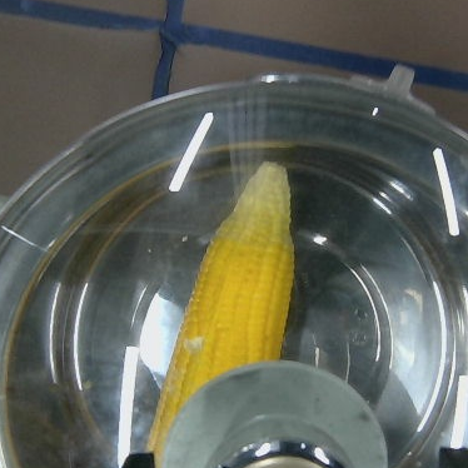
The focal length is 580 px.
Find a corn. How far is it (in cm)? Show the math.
Location: (237, 314)
Edges: (188, 307), (284, 336)
Apparent span = √((284 − 188)² + (336 − 307)²) = 100 px
True span ≈ 4.4 cm
Distance = focal length × true span ÷ apparent span = 580 × 4.4 ÷ 100 = 25.5 cm
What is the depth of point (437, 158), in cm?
20.4
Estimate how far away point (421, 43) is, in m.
0.319
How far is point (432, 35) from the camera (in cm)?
31.9
